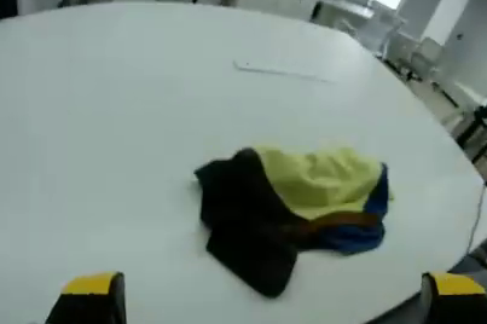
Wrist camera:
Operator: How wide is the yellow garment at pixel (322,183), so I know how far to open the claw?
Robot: approx. 86 millimeters
